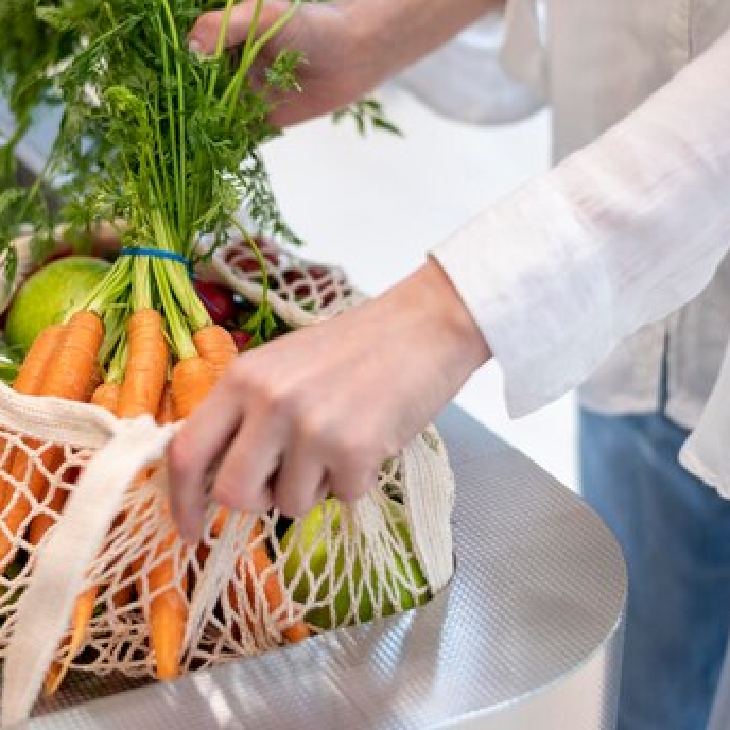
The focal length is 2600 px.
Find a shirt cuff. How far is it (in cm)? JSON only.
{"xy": [533, 291], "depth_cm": 103.0}
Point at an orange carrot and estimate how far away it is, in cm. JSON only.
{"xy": [132, 406], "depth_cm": 110.1}
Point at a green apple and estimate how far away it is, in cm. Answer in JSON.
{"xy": [317, 578], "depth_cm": 109.9}
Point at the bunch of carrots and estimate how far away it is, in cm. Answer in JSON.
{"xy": [122, 393], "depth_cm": 111.5}
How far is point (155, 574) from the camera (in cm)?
106.2
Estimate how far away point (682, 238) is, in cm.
104.4
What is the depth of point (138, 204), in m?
1.197
